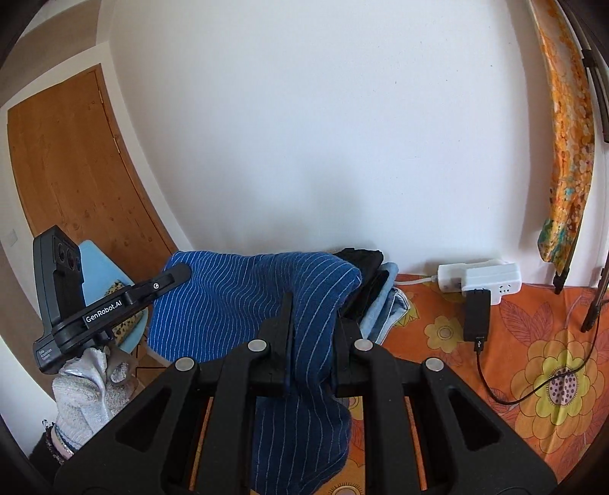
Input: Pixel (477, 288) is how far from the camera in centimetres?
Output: ~25.9 centimetres
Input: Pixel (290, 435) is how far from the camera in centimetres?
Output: ~7.7 centimetres
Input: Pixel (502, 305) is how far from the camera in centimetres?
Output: ~26.3 centimetres
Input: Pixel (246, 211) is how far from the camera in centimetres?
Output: ~71.1 centimetres
